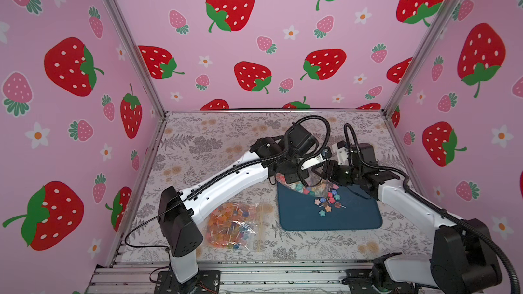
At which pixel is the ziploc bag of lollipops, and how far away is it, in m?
(232, 225), 0.860 m
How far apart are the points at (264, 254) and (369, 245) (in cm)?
37.1
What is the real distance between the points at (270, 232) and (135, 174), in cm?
63.9
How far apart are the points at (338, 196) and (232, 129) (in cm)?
57.9
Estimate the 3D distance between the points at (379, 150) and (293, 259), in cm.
62.4
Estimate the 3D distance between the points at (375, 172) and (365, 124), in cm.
56.8
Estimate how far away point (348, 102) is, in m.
1.26
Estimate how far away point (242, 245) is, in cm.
82.0
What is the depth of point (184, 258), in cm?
55.3
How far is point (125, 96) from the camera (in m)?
0.96
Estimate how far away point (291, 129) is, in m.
0.59
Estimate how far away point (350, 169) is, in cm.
75.0
